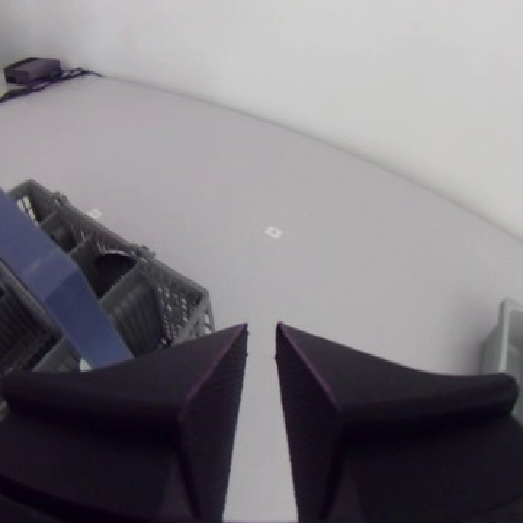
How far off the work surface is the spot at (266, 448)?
It's 0.0 centimeters up.
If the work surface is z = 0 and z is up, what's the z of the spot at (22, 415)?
It's 23.3 centimeters up.
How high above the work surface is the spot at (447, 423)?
It's 24.2 centimeters up.
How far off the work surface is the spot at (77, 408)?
Its height is 23.8 centimeters.
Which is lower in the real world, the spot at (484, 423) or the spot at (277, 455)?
The spot at (277, 455) is lower.
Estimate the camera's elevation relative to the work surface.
The camera is at 28.3 centimeters.
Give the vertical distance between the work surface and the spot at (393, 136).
Its height is 6.1 centimeters.
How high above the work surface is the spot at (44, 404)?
It's 23.7 centimeters up.
